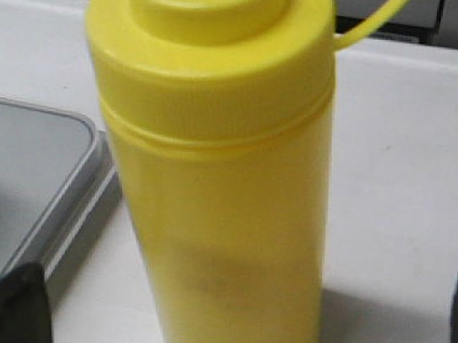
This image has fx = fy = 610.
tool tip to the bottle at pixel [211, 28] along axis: 3.2 centimeters.
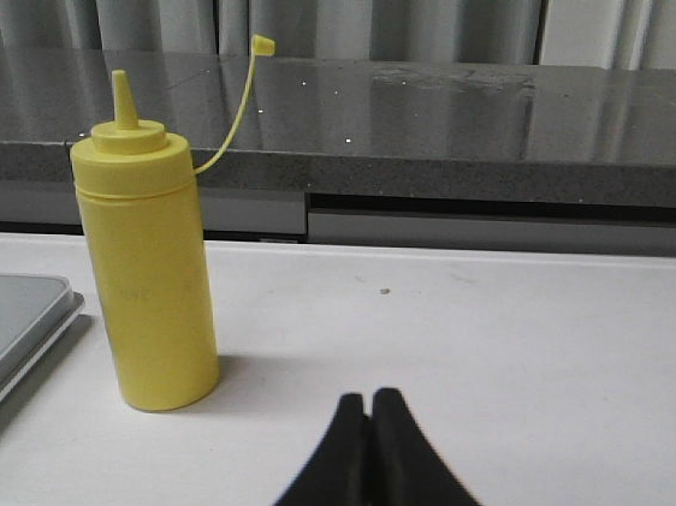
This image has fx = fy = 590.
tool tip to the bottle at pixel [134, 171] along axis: 20.2 centimeters.
